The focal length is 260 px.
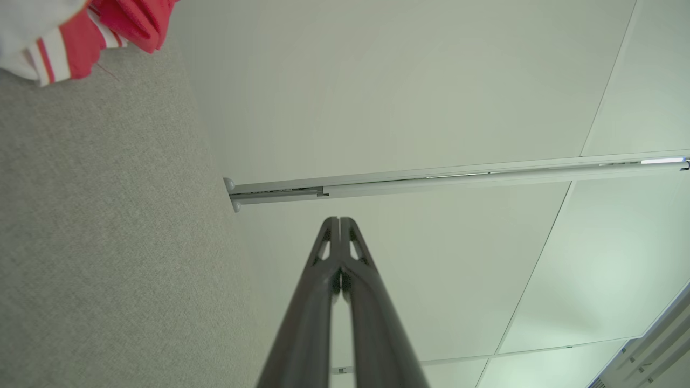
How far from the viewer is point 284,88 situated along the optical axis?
63.5 cm

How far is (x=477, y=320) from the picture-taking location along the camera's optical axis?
1.142 meters

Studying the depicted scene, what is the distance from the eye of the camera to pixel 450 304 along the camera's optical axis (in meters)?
1.073

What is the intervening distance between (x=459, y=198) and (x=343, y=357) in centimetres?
88.8

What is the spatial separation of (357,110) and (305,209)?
33.1 cm

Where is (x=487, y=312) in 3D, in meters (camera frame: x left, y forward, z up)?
(-0.615, 1.119, -0.459)

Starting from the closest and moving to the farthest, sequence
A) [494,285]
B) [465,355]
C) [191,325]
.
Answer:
[191,325] < [494,285] < [465,355]

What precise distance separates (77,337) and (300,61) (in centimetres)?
62.5

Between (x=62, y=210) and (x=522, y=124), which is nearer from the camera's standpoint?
(x=62, y=210)

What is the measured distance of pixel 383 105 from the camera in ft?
2.195

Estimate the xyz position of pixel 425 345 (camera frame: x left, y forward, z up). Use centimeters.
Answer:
(-37.2, 121.0, -64.4)

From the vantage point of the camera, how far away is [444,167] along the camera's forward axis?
76.6 cm

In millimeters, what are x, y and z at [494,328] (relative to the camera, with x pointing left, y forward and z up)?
(-681, 1182, -561)

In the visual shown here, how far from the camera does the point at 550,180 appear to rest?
0.794 metres

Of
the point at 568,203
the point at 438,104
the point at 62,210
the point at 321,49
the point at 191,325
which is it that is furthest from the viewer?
the point at 568,203

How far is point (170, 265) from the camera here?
0.735 ft

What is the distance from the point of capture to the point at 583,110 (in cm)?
70.1

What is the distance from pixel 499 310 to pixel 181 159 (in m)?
1.290

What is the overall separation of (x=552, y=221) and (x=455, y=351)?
759 mm

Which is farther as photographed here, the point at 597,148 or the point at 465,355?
the point at 465,355

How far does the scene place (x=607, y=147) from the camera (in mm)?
755

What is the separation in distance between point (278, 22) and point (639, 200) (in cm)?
127.6

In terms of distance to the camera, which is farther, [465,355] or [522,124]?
[465,355]
